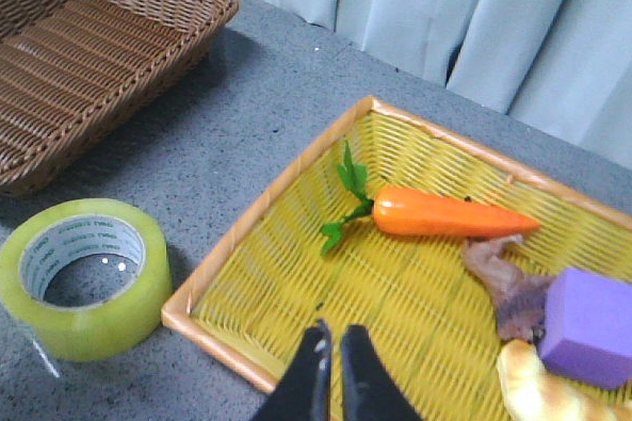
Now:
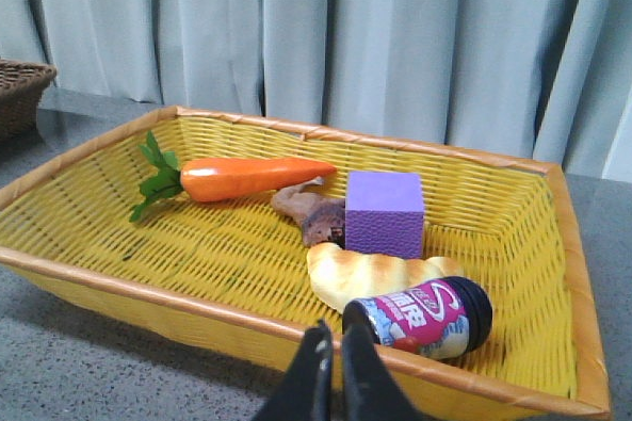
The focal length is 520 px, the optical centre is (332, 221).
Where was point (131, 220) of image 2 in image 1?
[322, 253]
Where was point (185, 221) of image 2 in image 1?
[371, 255]
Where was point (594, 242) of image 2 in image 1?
out of view
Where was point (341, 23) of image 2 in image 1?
[580, 1]
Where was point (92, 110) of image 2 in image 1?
[261, 31]
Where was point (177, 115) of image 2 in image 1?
[372, 110]
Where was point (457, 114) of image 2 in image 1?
out of view
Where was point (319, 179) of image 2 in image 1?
[518, 237]
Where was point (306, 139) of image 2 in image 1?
[513, 181]
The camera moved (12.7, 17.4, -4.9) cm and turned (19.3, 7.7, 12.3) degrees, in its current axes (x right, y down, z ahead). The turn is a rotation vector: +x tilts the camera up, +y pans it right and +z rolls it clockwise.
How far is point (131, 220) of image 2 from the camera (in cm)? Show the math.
In image 1: (322, 253)
Lens distortion: small
Corrected for the turn = (322, 253) rotated by (-19.3, -7.7, -12.3) degrees = (275, 450)
Parallax in y = 450 - 220 = 230 px
Pixels from centre = 450 - 221 = 229 px
Depth = (focal length · move down - pixels from centre · move ahead) / parallax = (520 · 17.4 - 229 · (-4.9)) / 230 = (9048 - (-1122.1)) / 230 = 10170.1 / 230 = 44.2 cm
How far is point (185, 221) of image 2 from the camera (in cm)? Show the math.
In image 1: (371, 255)
Lens distortion: small
Corrected for the turn = (371, 255) rotated by (-19.3, -7.7, -12.3) degrees = (328, 438)
Parallax in y = 438 - 221 = 217 px
Pixels from centre = 438 - 221 = 217 px
Depth = (focal length · move down - pixels from centre · move ahead) / parallax = (520 · 17.4 - 217 · (-4.9)) / 217 = (9048 - (-1063.3)) / 217 = 10111.3 / 217 = 46.6 cm
